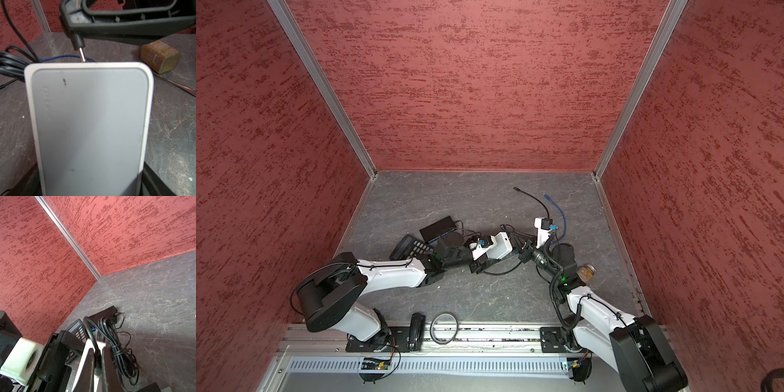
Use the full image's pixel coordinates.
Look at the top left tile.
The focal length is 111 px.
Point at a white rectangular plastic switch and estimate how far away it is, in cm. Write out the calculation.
Position in the image: (90, 119)
Edges: (32, 130), (148, 128)
Apparent span = √((148 - 32)² + (130 - 128)²) = 116 px
Real span ≈ 6.9 cm
Depth = focal length × real span / apparent span = 111 × 6.9 / 116 = 6.6 cm
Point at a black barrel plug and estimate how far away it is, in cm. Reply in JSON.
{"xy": [78, 42], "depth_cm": 7.1}
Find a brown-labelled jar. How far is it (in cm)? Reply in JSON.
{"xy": [160, 57], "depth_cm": 27.0}
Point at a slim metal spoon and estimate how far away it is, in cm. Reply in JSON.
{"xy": [179, 86], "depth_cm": 26.2}
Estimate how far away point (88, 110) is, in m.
0.063
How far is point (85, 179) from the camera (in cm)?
7.2
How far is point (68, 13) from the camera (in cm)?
6.3
